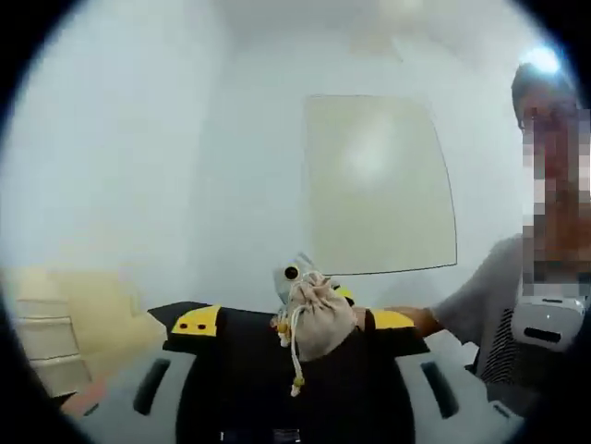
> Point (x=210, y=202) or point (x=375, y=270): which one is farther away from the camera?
point (x=210, y=202)
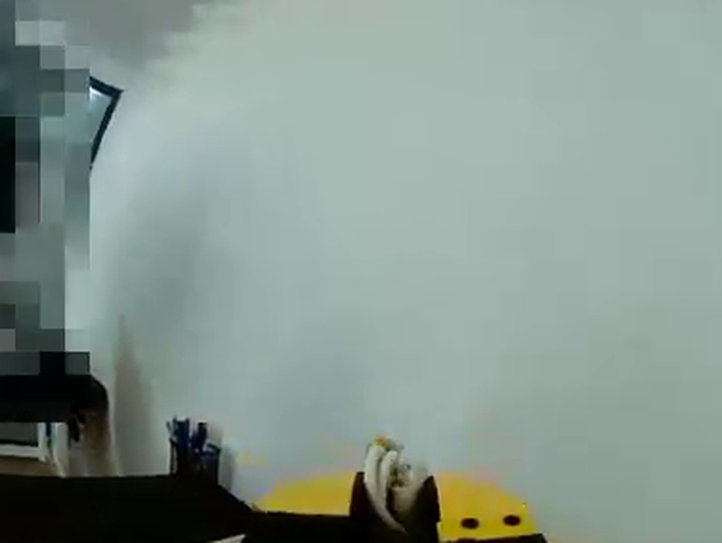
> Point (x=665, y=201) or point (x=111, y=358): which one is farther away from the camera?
point (x=111, y=358)
